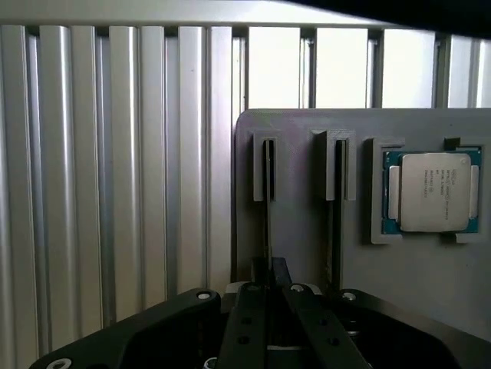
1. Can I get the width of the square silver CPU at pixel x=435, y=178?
around 3.7 centimeters
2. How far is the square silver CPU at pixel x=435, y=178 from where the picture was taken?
around 15.8 centimeters
